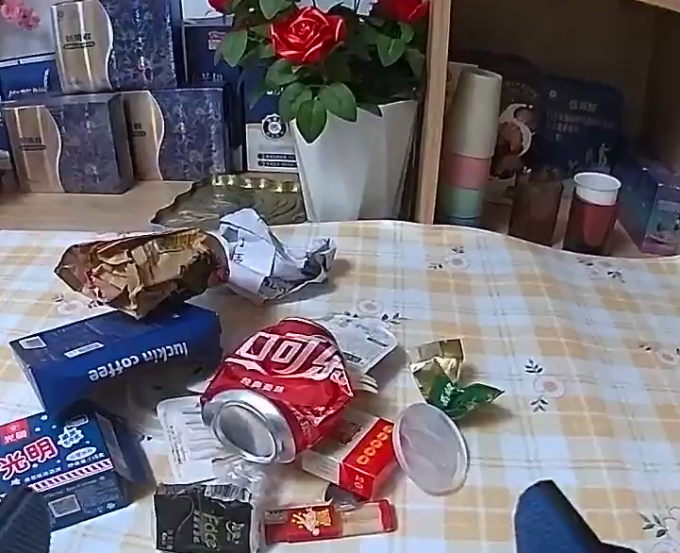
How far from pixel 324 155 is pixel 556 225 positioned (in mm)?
341

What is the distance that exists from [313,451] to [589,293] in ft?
1.358

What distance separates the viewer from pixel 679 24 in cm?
74.3

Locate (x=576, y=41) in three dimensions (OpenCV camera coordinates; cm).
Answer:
(40.8, -40.4, 88.0)

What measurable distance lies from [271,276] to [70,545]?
0.316 metres

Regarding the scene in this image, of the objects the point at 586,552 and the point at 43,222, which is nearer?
the point at 586,552

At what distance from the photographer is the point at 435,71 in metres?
0.622

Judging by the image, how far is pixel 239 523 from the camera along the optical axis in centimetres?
31.6

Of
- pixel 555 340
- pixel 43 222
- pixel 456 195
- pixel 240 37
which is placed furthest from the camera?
pixel 43 222

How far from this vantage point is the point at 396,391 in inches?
18.87

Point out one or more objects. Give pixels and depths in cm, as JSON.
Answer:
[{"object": "red packet", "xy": [363, 457], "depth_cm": 37.4}, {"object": "black packet", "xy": [208, 523], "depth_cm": 31.7}, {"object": "low wooden counter", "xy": [58, 211], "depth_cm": 85.5}, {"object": "blue luckin coffee box", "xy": [119, 353], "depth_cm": 38.0}, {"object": "checked tablecloth", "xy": [613, 386], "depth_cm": 49.3}, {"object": "green-gold candy wrapper", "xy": [448, 381], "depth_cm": 44.5}]

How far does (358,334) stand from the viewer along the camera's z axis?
1.618 ft

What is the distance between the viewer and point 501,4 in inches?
34.21

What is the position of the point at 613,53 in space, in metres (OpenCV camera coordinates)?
(0.477, -0.391, 0.877)

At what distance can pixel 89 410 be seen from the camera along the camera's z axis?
380mm

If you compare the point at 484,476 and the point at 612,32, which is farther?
the point at 612,32

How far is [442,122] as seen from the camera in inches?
25.54

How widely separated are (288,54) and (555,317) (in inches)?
15.30
